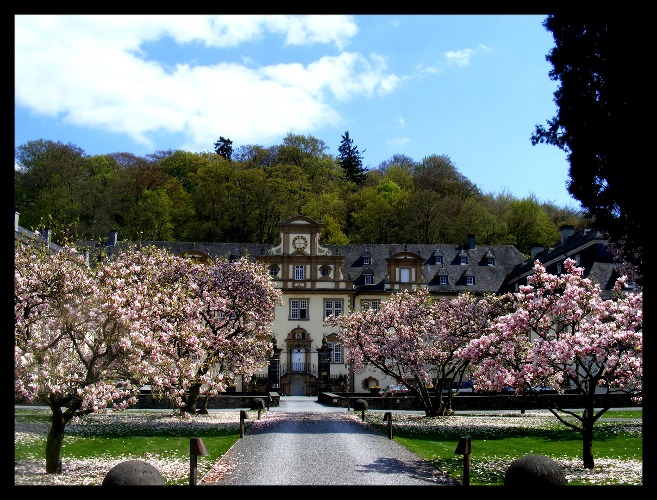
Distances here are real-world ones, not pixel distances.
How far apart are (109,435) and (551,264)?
31.1 metres

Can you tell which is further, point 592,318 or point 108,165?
point 108,165

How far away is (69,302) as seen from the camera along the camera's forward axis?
11.3 meters

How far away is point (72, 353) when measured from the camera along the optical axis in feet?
41.2

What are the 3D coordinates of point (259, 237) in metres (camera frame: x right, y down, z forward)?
(-6.66, -1.22, 55.88)

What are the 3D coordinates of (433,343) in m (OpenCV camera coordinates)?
(4.99, 4.45, 27.67)

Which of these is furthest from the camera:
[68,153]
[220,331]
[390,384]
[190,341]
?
[68,153]

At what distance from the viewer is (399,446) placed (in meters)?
16.6

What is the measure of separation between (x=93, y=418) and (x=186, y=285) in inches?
256

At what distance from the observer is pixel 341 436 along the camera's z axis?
1819 cm

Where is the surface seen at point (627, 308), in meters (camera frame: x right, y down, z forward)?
(7.00, 1.36, 13.64)

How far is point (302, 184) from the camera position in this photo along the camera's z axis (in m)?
60.4

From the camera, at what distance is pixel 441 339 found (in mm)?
26547

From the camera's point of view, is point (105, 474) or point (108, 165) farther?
point (108, 165)

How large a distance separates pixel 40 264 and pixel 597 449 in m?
14.9

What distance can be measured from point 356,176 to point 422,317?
49042 mm

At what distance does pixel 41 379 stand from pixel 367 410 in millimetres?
19552

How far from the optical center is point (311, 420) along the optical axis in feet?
76.2

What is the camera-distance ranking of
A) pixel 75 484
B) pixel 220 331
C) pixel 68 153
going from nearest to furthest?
pixel 75 484 < pixel 220 331 < pixel 68 153

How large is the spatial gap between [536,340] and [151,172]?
51.6 metres

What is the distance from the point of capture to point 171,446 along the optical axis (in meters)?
15.7

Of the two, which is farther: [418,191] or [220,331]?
[418,191]

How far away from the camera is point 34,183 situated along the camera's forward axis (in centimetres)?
4744
